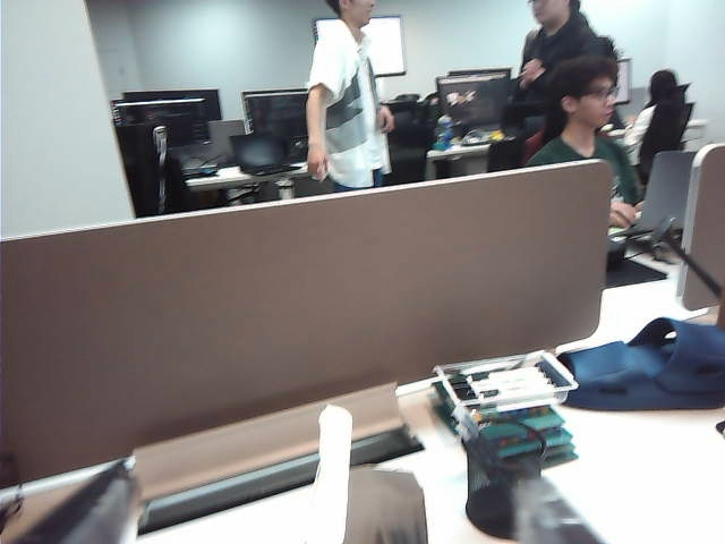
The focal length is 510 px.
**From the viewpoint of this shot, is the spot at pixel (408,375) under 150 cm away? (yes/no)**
yes

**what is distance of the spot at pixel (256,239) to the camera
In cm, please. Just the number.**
66.4

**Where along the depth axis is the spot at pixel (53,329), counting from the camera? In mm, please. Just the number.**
612

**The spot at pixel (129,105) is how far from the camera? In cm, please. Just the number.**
329.0

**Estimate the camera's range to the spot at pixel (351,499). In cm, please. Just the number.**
40.8

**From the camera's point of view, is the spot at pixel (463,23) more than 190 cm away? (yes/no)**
yes

